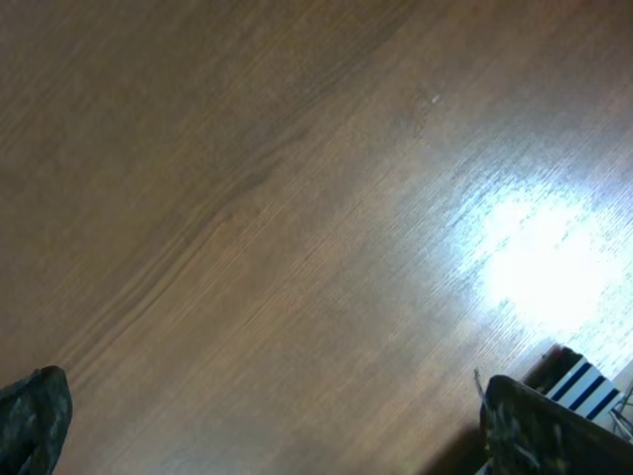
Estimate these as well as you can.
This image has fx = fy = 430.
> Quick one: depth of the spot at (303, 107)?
around 0.363 meters
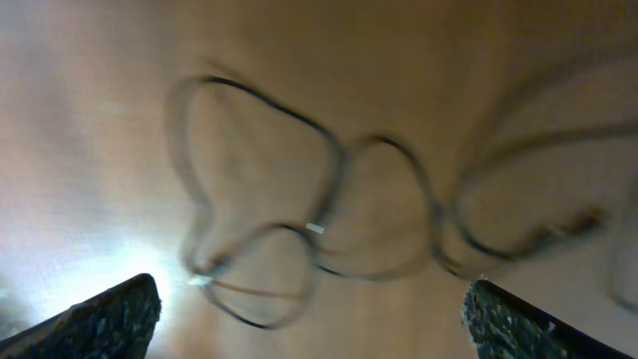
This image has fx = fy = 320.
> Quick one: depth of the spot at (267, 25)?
around 0.199 meters
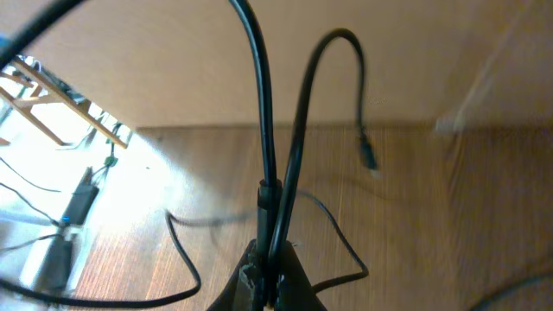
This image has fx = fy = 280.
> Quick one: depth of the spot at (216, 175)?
around 0.337 meters
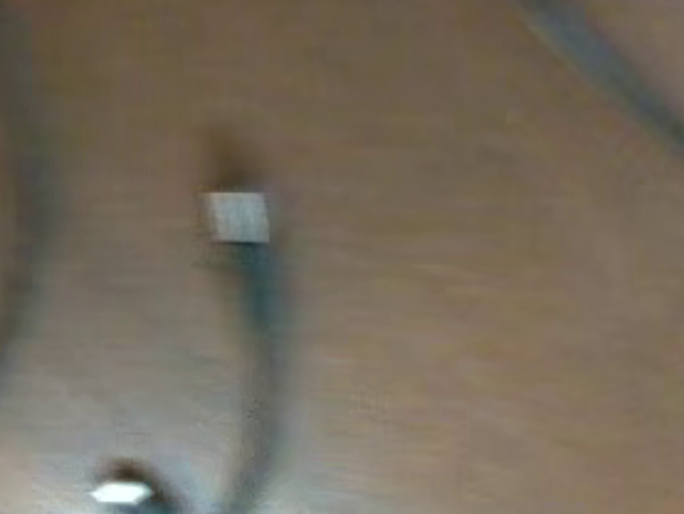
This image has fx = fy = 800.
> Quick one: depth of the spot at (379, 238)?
around 0.221 meters
